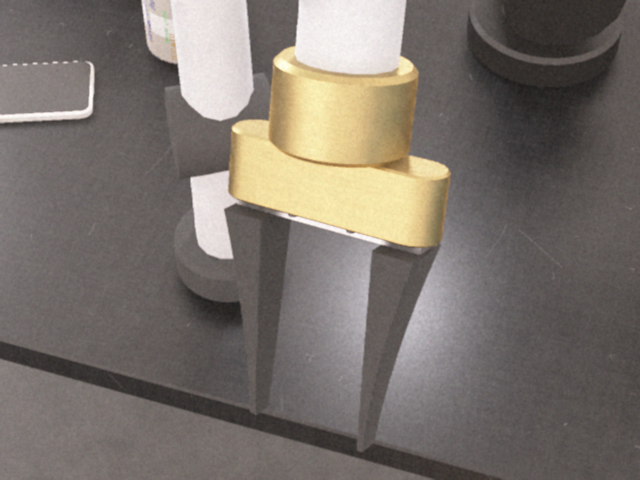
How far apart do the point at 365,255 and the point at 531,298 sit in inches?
5.42

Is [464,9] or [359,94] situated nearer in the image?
[359,94]

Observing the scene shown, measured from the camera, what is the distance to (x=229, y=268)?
1.072 m

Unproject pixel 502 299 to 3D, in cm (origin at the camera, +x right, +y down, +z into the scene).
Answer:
(14.4, 4.7, 109.7)

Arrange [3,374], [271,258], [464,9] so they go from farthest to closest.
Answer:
[3,374]
[464,9]
[271,258]

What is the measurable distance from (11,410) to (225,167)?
100.8cm

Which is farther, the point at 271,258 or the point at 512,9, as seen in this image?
the point at 512,9

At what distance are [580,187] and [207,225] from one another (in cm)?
33.1

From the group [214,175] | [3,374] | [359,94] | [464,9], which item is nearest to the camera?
[359,94]

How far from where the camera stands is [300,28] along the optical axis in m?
0.672

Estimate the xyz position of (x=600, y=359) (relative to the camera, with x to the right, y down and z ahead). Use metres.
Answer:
(0.214, 0.091, 1.059)

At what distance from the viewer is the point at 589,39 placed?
1.245 m

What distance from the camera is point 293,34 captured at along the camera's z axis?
1.301m

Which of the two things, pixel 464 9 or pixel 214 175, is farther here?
pixel 464 9

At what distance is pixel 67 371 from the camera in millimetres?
1074

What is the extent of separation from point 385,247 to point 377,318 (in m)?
0.037

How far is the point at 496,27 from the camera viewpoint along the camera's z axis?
1.255 m

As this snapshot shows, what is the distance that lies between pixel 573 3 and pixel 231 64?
1.250 feet

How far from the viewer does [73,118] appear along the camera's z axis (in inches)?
48.25

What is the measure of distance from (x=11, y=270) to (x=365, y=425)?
18.73 inches

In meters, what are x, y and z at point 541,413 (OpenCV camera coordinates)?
(0.164, 0.129, 1.027)

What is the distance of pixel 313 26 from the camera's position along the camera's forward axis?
66.2cm

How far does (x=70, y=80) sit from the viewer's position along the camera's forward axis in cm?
124.8
